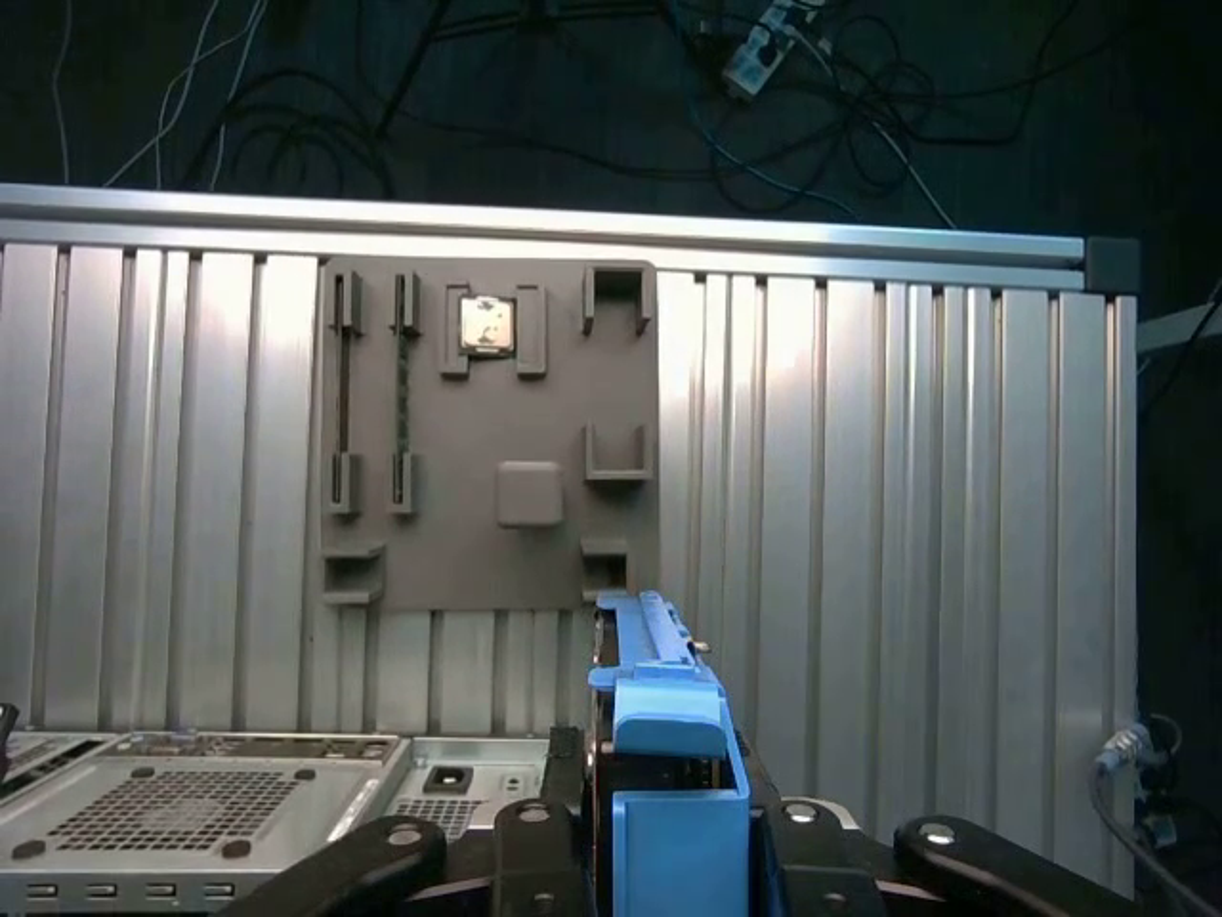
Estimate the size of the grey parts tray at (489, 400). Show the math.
Physical size ≈ 21.3 cm
Edge pixels: (488, 260), (488, 608)
Size in pixels = 608 - 260 = 348 px
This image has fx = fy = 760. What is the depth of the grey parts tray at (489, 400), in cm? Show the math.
Depth = focal length * physical size / size in pixels = 760 * 21.3 / 348 = 46.5 cm
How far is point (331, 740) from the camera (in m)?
0.440
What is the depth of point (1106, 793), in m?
0.489
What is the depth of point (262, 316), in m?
0.468
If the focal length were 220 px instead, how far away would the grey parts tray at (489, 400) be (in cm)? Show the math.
Depth = focal length * physical size / size in pixels = 220 * 21.3 / 348 = 13.5 cm
